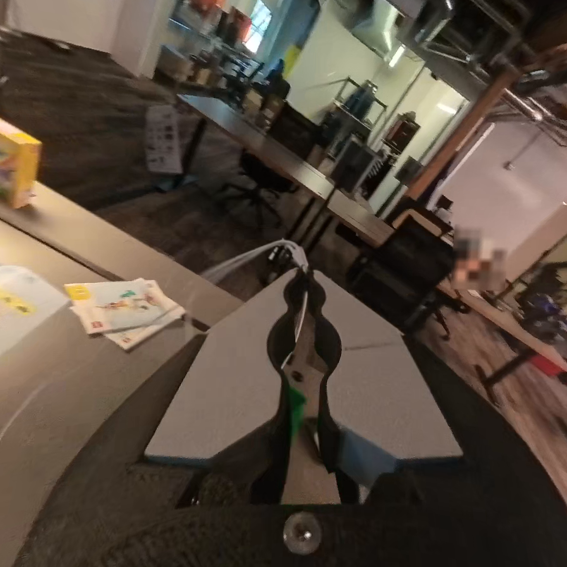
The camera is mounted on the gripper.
<question>Answer this for the image: point 61,101 closer to the camera than point 37,23?</question>
<answer>yes</answer>
<question>What distance is point 295,175 from the camera at? No need to be exact.</question>
<answer>approximately 2.5 meters</answer>
<question>How far is point 312,363 from me, looking through this camera? No need to be exact.</question>
<answer>approximately 1.3 meters</answer>
